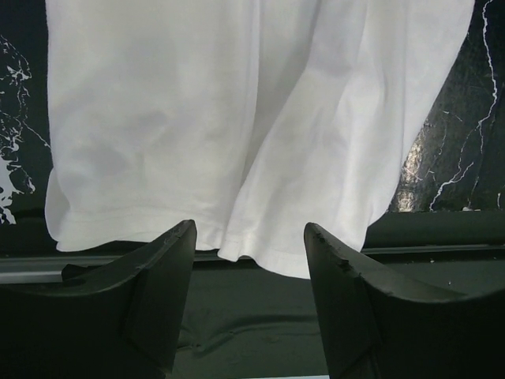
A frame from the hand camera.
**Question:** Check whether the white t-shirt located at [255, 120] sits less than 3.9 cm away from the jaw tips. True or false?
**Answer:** false

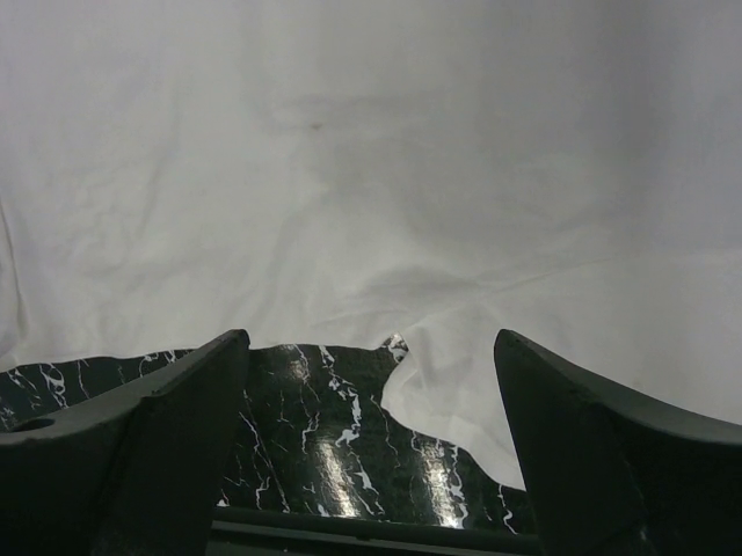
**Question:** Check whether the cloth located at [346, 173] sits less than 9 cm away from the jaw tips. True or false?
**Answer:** false

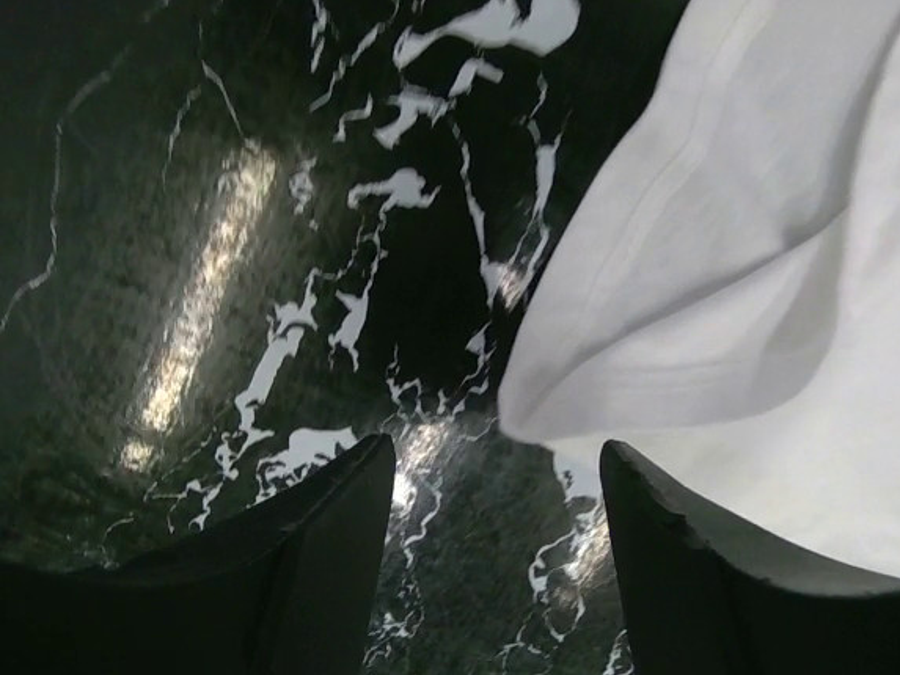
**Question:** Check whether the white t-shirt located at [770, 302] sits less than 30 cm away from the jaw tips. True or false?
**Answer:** true

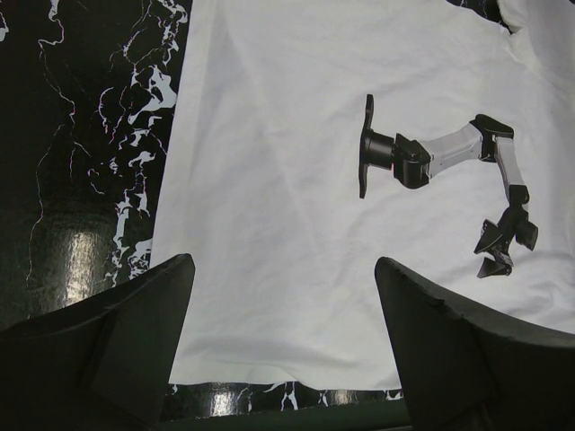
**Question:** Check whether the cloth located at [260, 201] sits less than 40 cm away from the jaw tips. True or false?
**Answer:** true

